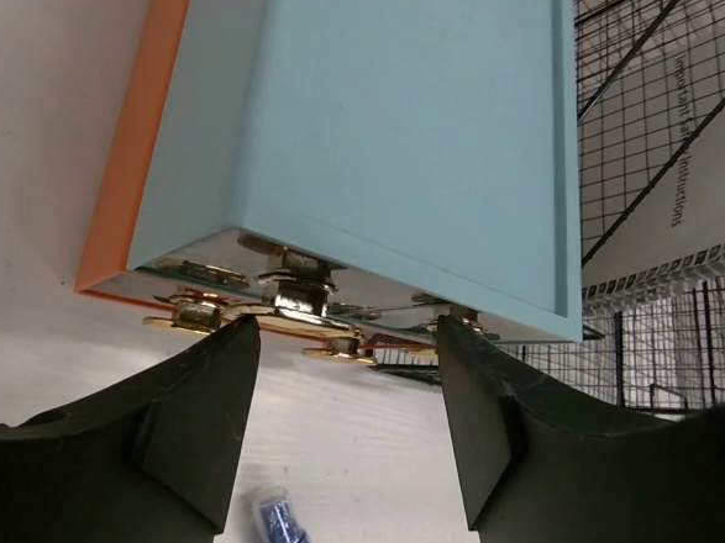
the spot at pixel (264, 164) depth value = 107 millimeters
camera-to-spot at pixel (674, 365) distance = 663 millimeters
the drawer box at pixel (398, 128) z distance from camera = 143 millimeters
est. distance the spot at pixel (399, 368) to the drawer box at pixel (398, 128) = 214 millimeters
